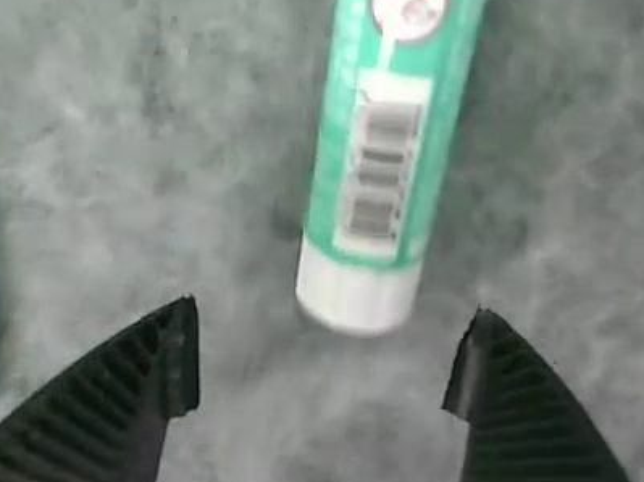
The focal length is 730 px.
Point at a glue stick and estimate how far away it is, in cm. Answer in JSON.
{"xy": [399, 66], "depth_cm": 9.9}
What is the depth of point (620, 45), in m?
0.114
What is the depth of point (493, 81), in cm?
11.8
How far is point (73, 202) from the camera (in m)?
0.131
